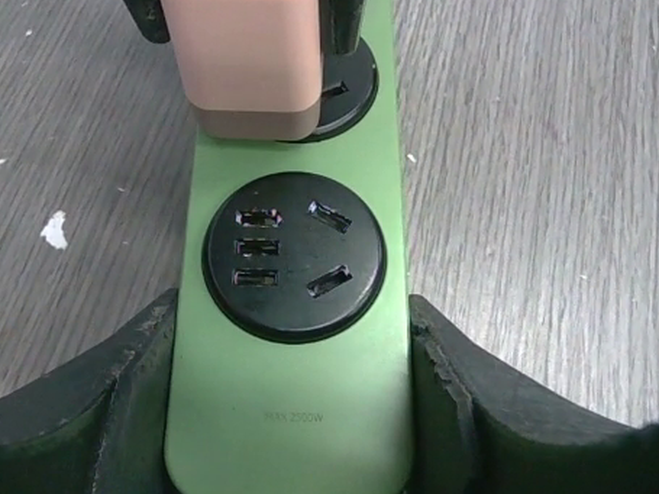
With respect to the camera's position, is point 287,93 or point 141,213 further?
point 141,213

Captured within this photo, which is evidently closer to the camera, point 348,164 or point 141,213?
point 348,164

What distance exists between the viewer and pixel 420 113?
180mm

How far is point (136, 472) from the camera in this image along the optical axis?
0.10 m

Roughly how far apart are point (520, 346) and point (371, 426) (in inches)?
2.26

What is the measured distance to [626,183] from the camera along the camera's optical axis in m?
0.18

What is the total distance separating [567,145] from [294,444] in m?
0.12

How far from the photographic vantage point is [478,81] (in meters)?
0.19

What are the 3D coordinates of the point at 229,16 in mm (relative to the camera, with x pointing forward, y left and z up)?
(99, 16, 37)

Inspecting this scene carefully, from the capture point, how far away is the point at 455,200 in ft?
0.56

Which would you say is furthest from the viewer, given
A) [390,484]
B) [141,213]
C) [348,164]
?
[141,213]

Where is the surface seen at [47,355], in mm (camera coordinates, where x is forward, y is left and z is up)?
(144, 66, -25)

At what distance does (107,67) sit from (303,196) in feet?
0.29

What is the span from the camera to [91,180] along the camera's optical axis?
0.16m

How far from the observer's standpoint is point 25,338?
14.5 centimetres

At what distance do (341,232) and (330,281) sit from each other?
1.1cm

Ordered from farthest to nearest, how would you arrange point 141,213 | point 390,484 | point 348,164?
point 141,213
point 348,164
point 390,484

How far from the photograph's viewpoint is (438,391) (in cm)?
10.3

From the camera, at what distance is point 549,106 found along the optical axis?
0.607 ft

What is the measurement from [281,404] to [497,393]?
42 millimetres

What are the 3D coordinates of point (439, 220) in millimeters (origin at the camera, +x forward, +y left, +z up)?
(167, -29, 7)

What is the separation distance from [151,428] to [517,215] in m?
0.11

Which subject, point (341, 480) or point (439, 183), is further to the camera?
point (439, 183)
